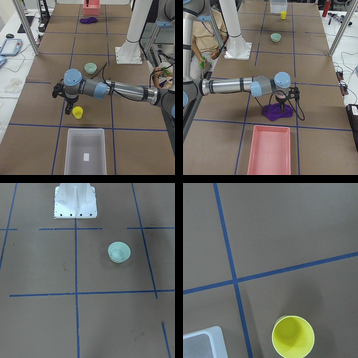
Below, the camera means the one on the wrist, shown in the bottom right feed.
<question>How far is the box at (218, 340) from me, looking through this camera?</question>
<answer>around 32.4 centimeters</answer>
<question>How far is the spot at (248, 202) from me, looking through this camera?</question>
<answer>around 42.0 centimeters</answer>
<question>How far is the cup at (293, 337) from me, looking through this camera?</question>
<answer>around 38.2 centimeters</answer>
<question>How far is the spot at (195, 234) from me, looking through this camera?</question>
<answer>around 40.3 centimeters</answer>
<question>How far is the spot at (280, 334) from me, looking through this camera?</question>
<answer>around 38.4 centimeters</answer>
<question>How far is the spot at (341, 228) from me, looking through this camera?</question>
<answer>around 42.4 centimeters</answer>
